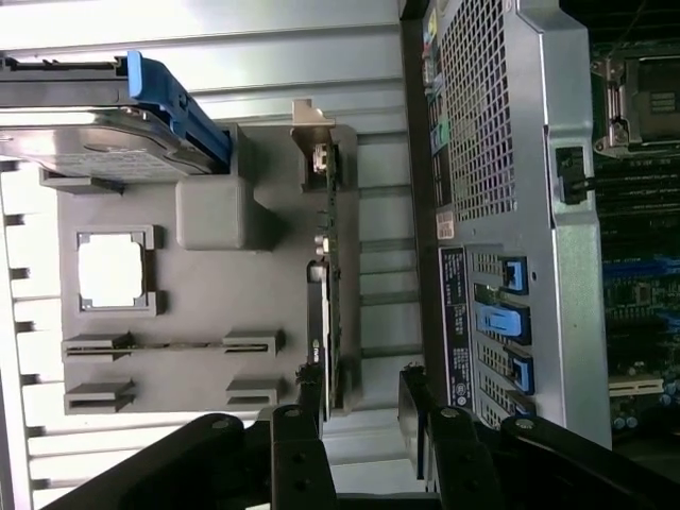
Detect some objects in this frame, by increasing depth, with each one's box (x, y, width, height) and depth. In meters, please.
silver computer case: [438, 0, 173, 446]; 0.158 m
hard drive: [0, 52, 232, 131]; 0.162 m
CPU processor: [75, 226, 88, 92]; 0.287 m

